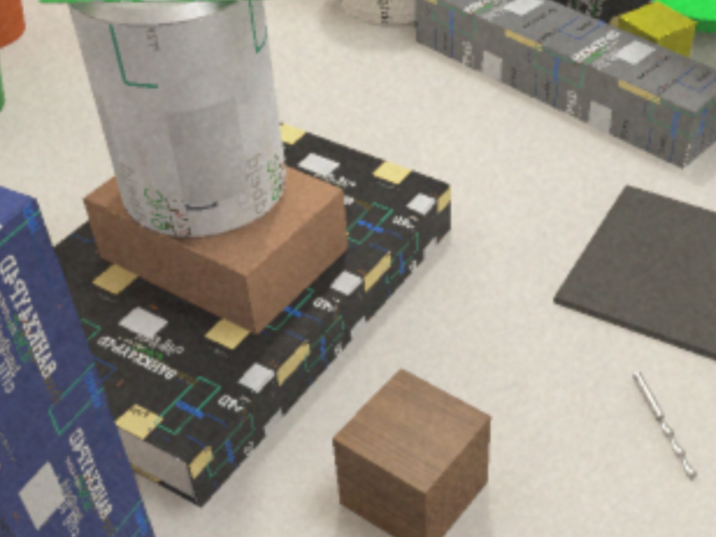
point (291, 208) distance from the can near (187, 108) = 80 mm.
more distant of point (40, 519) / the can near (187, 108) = The can near (187, 108).
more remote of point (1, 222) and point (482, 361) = Point (482, 361).
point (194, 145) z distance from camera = 421 mm.
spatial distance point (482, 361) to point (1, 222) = 282 mm.
